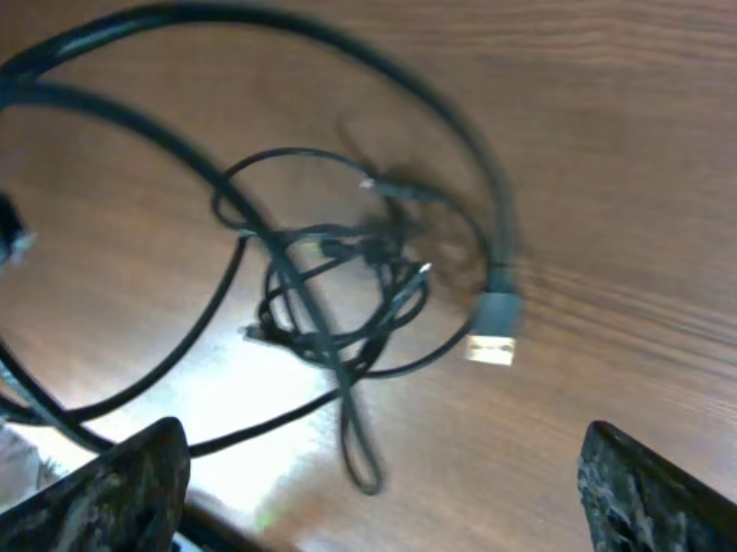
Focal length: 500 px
Q: I need the depth offset of the spot at (381,373) relative to the spot at (527,135), please. Measure in millimeters. Just the number.
A: 82
Q: Estimate the extra distance from the camera to the spot at (518,163) compared with the spot at (23,238). Measure in millimeters. Just the number.
A: 188
Q: How far from the camera would you say the spot at (462,177) is? Measure in millimeters. Just the number.
A: 343
Q: The spot at (381,373) and the spot at (462,177): distance? Measure in millimeters. Just the number.
A: 166
Q: The spot at (533,88) is how far from the camera? Measure in millimeters. Just the number.
A: 312
Q: Can you measure the spot at (527,135) to the spot at (518,163)? Measure in millimeters. Just the number.
A: 18
